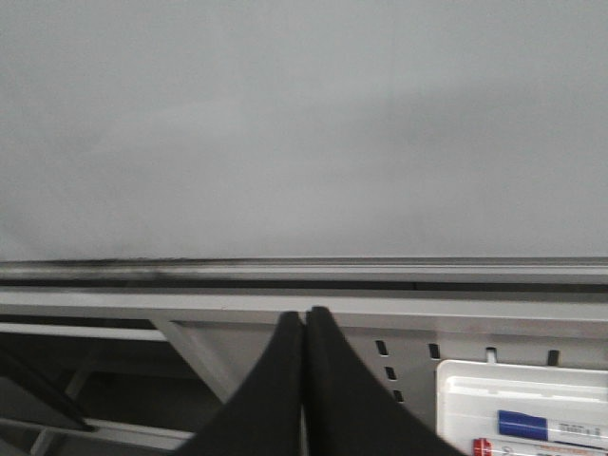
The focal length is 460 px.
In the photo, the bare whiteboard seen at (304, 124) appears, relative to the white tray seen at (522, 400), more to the left.
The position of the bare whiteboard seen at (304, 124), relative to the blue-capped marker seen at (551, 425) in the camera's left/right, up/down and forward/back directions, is 0.167 m left, 0.184 m up and 0.098 m back.
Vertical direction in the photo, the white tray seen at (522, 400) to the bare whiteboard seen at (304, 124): up.
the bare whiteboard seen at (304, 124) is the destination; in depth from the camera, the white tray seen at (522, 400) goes closer
